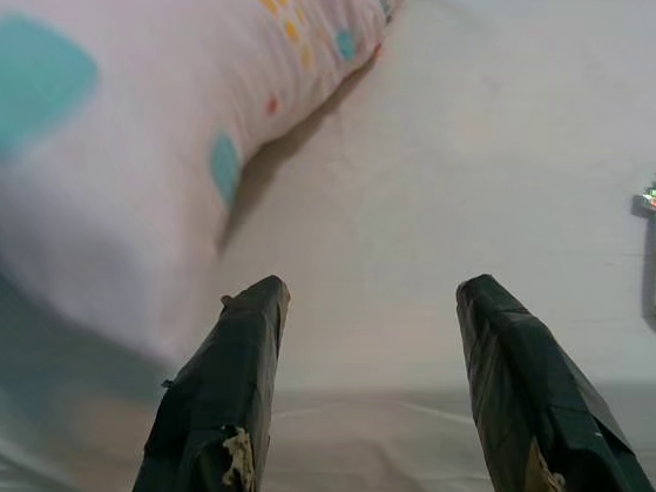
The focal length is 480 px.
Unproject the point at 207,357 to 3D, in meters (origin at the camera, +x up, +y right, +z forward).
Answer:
(-0.017, -0.019, 0.074)

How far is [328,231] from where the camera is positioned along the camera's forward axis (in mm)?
336

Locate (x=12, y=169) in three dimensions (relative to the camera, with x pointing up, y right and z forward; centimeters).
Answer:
(2.7, -11.3, 16.6)

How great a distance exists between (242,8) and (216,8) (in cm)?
2.1

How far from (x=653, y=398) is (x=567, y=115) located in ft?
0.83

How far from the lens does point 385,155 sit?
38.4 cm

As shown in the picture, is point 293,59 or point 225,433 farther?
point 293,59

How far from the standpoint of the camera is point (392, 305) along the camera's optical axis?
0.29 metres

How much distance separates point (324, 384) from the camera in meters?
0.27

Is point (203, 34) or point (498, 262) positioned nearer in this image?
point (203, 34)

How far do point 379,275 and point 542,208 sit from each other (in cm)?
12.9

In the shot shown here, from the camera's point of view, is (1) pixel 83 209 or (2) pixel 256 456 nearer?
(2) pixel 256 456

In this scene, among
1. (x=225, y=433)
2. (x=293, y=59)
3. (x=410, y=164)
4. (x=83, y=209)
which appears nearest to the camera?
(x=225, y=433)

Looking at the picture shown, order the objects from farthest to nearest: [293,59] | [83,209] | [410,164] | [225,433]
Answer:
[410,164]
[293,59]
[83,209]
[225,433]

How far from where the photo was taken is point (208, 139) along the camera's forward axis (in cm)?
22.0

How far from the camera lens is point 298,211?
351 mm

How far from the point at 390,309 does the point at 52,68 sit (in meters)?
0.21

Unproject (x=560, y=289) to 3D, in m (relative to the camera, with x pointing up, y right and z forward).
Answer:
(-0.026, 0.141, 0.289)

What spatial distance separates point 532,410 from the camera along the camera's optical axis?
0.07 metres

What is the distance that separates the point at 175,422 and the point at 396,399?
0.730 ft

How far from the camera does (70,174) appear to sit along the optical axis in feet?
0.57

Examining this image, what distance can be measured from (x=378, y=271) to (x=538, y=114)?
231 millimetres

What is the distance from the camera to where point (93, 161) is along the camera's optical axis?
0.597ft
